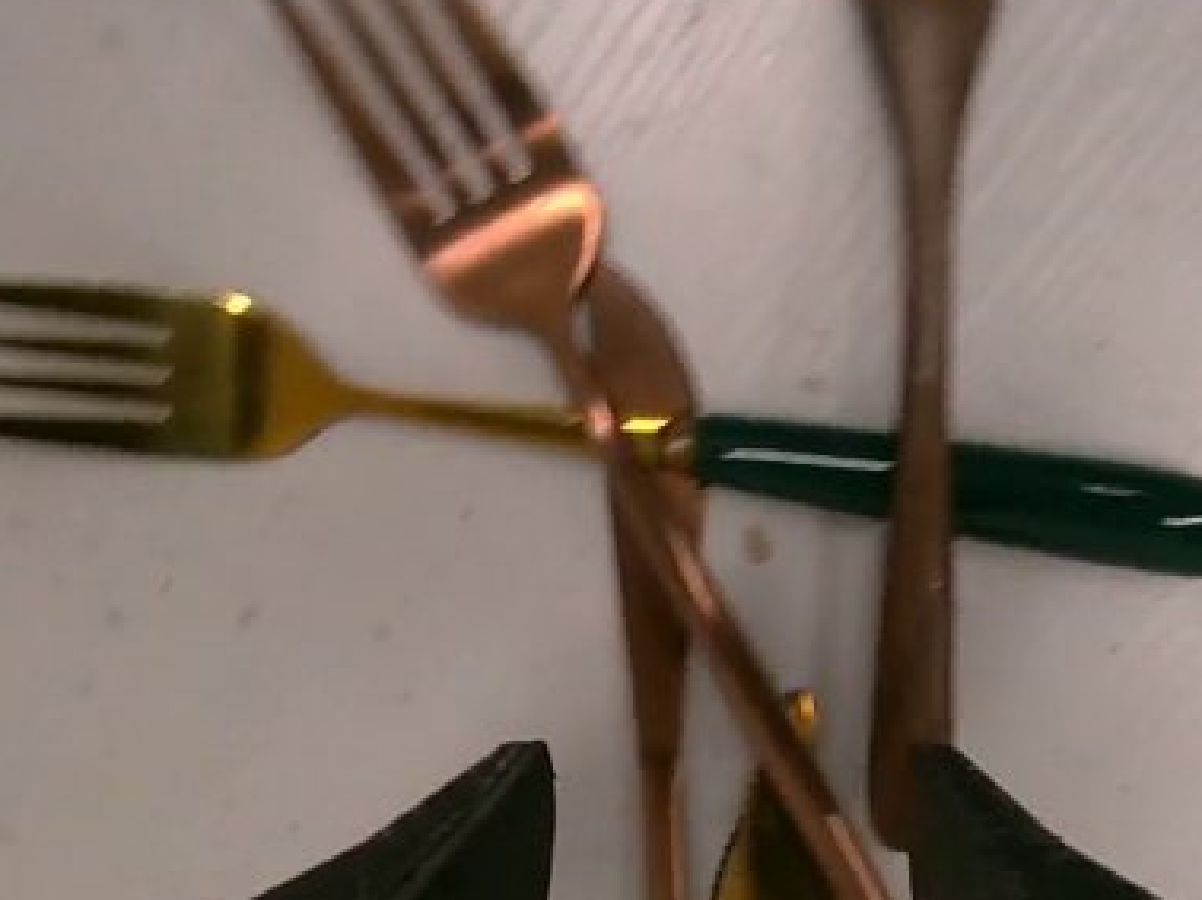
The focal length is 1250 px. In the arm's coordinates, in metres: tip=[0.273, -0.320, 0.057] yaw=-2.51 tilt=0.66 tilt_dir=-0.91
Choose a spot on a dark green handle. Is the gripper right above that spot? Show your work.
Dark green handle: at (1054, 504)
Going straight down, the gripper lands at: (735, 685)
Offset right in the image ≈ 0.045 m
Offset up in the image ≈ 0.028 m
Image right, in the arm's axes = (cos(yaw), sin(yaw)) = (cos(-2.51), sin(-2.51)) = (-0.807, -0.590)
Image up, in the arm's axes = (-sin(yaw), cos(yaw)) = (0.590, -0.807)
Move = offset right × image right + offset up × image up = 0.045 × (-0.807, -0.590) + 0.028 × (0.590, -0.807) = (-0.020, -0.049) m
New position = tip + move = (0.273, -0.320) + (-0.020, -0.049) = (0.253, -0.369) m
Distance to move = √((-0.020)² + (-0.049)²) = 0.053 m
Lined up (within 0.02 m)? 0.053 ≥ 0.02, so no
